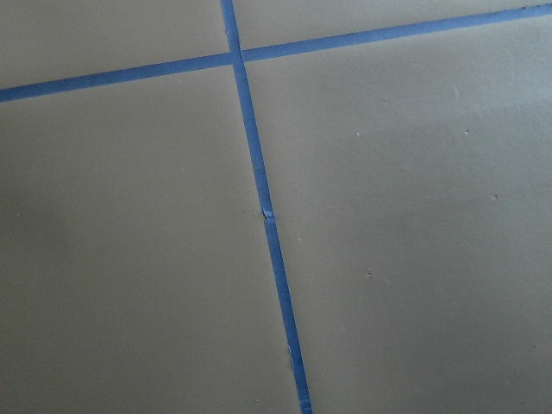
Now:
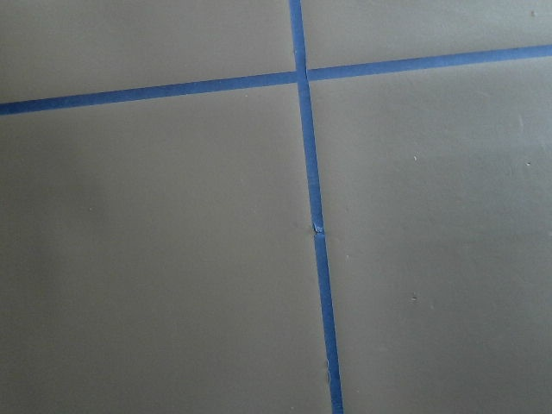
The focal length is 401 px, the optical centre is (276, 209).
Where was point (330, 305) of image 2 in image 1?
[287, 290]
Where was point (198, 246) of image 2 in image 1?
[143, 243]
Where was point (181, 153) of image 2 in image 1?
[115, 146]
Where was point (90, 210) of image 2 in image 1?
[18, 215]
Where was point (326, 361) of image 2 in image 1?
[287, 348]
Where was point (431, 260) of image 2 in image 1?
[382, 234]
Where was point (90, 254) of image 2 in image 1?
[23, 264]
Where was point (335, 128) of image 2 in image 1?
[275, 109]
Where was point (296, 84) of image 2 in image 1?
[231, 66]
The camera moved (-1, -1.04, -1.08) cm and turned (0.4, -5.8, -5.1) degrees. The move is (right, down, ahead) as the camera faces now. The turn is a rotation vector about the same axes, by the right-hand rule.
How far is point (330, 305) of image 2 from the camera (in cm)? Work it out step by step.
In image 1: (287, 290)
Lens distortion: small
Corrected for the turn = (287, 290) rotated by (-0.4, 5.8, 5.1) degrees = (320, 296)
Disparity in x = 320 - 330 = -10 px
Pixels from centre = 320 - 276 = 44 px
Depth = (focal length * move right - pixels from centre * move ahead) / disparity = (401 * (-1) - 44 * (-1.08)) / (-10) = (-401 - (-47.52)) / (-10) = -353.48 / (-10) = 35.3 cm
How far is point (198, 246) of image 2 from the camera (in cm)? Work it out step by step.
In image 1: (143, 243)
Lens distortion: small
Corrected for the turn = (143, 243) rotated by (-0.4, 5.8, 5.1) degrees = (184, 235)
Disparity in x = 184 - 198 = -14 px
Pixels from centre = 184 - 276 = -92 px
Depth = (focal length * move right - pixels from centre * move ahead) / disparity = (401 * (-1) - (-92) * (-1.08)) / (-14) = (-401 - 99.36) / (-14) = -500.36 / (-14) = 35.7 cm
